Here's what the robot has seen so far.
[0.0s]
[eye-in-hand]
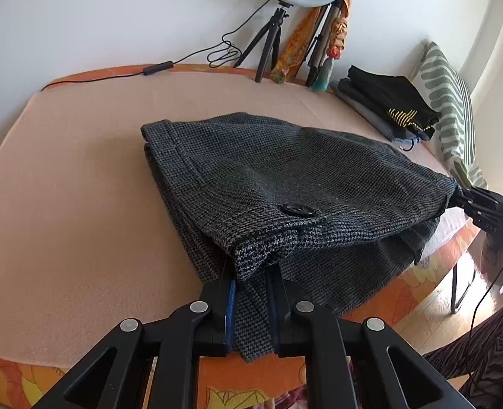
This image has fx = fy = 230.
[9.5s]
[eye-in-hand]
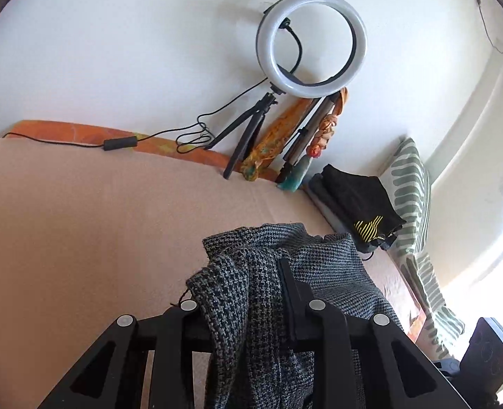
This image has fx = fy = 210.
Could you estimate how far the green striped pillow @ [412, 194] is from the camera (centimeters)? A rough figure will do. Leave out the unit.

68

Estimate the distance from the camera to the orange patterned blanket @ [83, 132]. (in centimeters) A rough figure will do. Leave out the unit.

31

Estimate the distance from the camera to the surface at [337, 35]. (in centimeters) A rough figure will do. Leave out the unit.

36

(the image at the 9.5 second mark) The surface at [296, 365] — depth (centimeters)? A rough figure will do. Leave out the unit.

8

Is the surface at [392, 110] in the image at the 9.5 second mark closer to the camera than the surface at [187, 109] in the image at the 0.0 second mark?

No

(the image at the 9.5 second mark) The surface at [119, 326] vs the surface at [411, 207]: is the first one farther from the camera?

No

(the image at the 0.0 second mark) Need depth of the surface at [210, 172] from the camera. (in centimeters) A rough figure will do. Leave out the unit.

18

